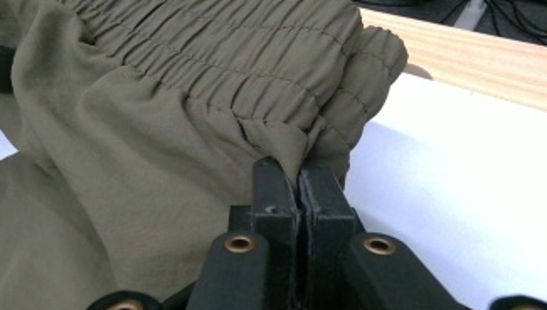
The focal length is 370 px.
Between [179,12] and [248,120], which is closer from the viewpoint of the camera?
[248,120]

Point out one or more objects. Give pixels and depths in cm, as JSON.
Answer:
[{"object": "waistband", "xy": [249, 49], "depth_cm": 14.6}]

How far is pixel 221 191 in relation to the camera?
0.432 ft

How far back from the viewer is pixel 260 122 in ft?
0.391

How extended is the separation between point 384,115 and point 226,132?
135 mm

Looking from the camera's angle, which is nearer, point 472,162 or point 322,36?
point 322,36

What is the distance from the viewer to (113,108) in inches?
6.03

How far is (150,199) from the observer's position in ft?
0.449

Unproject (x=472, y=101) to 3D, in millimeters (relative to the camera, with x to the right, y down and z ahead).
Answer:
(121, -32, 231)

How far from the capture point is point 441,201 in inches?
7.46

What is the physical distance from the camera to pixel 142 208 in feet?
0.445

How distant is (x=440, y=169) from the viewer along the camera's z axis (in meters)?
0.202

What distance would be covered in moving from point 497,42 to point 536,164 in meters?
0.138

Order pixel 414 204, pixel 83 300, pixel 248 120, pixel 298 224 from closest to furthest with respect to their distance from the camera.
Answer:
pixel 298 224
pixel 248 120
pixel 83 300
pixel 414 204

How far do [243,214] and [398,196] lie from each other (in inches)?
4.93

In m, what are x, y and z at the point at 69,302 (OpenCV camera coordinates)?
(-0.095, 0.069, 0.163)

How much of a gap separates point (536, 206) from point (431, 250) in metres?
0.057

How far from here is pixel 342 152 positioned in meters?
0.125
